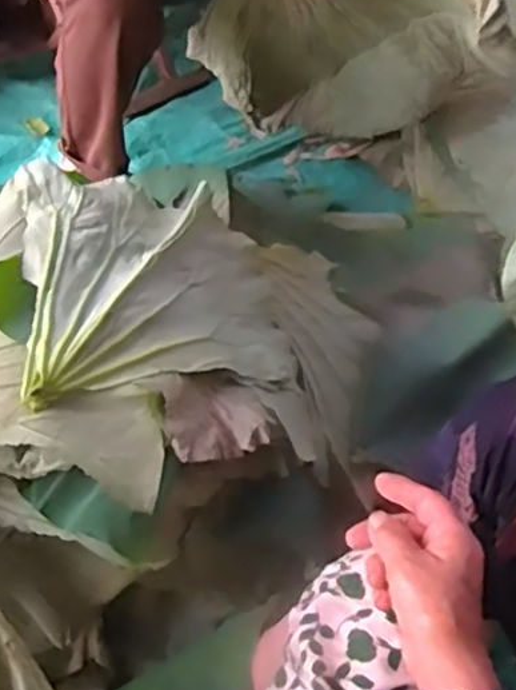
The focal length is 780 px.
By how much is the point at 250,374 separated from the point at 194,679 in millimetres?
313

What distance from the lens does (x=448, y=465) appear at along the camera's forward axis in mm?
693

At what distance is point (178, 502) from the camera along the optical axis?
2.333ft

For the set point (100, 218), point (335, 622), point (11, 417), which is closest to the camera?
point (335, 622)

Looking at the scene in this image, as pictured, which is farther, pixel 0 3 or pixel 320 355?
pixel 0 3

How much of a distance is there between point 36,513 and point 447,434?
1.214ft

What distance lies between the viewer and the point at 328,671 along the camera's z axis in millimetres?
503

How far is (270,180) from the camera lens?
1.279m

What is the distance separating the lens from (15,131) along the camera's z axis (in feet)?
4.223

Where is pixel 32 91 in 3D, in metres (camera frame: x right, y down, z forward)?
(-0.401, -0.450, 1.364)

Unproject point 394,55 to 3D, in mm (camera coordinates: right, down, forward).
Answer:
(187, -399, 1077)

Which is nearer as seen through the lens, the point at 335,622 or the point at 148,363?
the point at 335,622

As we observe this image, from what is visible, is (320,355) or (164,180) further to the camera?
(164,180)

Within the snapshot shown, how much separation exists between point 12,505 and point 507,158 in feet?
3.263

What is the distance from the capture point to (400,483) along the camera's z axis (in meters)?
0.528

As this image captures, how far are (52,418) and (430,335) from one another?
648mm

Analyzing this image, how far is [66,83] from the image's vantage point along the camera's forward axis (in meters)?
0.982

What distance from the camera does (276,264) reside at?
906 millimetres

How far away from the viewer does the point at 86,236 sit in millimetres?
757

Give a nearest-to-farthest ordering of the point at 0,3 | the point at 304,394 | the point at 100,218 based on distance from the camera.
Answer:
1. the point at 100,218
2. the point at 304,394
3. the point at 0,3

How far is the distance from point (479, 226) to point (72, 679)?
2.812 feet

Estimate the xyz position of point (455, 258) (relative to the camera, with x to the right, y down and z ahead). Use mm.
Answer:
(300, -133, 1206)

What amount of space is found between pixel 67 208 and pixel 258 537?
0.388 m
